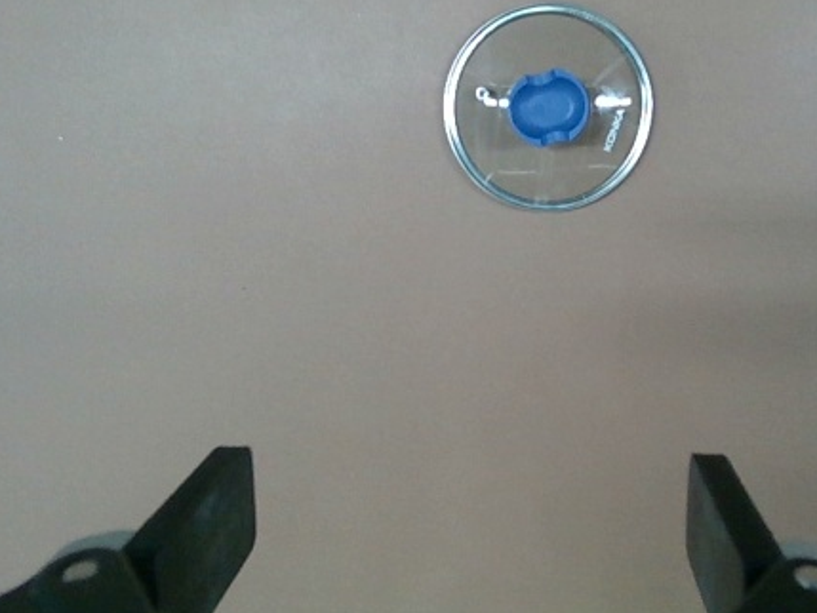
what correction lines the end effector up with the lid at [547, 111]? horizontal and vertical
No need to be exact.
right: 3 centimeters, up: 11 centimeters
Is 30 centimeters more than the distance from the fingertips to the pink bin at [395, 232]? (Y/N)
This image doesn't seem to have a pink bin in it.
